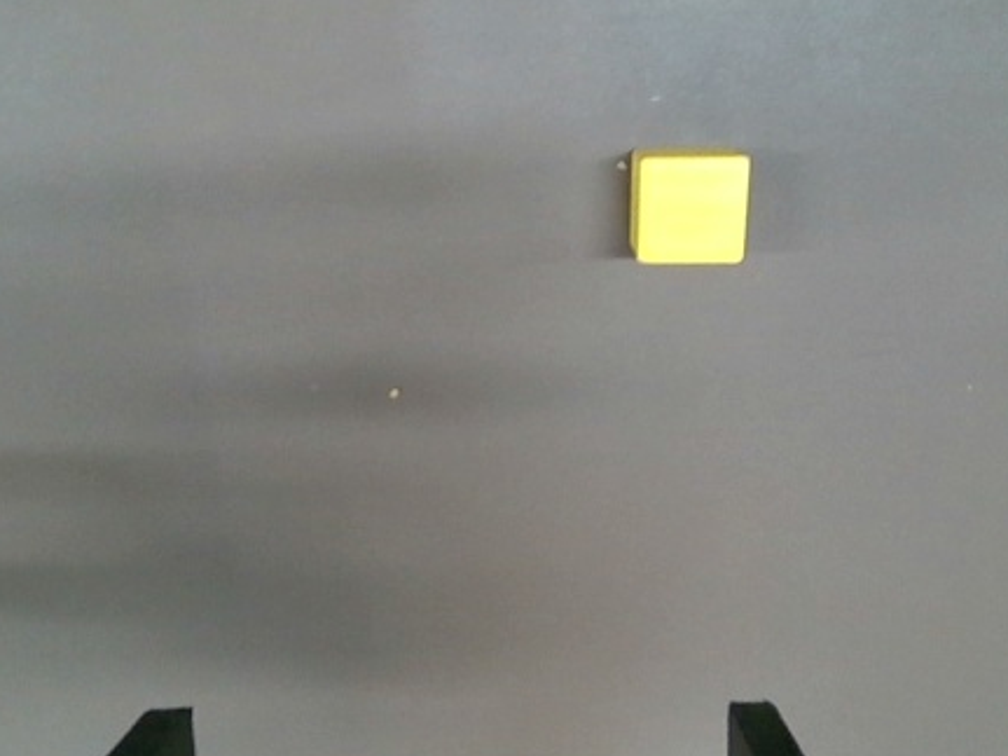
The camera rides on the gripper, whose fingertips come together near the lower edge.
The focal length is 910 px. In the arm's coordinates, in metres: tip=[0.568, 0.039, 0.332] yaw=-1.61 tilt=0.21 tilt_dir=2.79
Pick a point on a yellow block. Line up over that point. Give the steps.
Yellow block: at (691, 195)
Where the gripper would land: (534, 308)
Offset right in the image ≈ 0.076 m
Offset up in the image ≈ 0.063 m
Image right, in the arm's axes = (cos(yaw), sin(yaw)) = (cos(-1.61), sin(-1.61)) = (-0.039, -0.999)
Image up, in the arm's axes = (-sin(yaw), cos(yaw)) = (0.999, -0.039)
Move = offset right · image right + offset up · image up = 0.076 · (-0.039, -0.999) + 0.063 · (0.999, -0.039) = (0.060, -0.078) m
Target = tip + move = (0.568, 0.039) + (0.060, -0.078) = (0.628, -0.039) m
Distance to move = √(0.060² + (-0.078)²) = 0.098 m
Lined up before the move (within 0.02 m)? 0.098 ≥ 0.02, so no
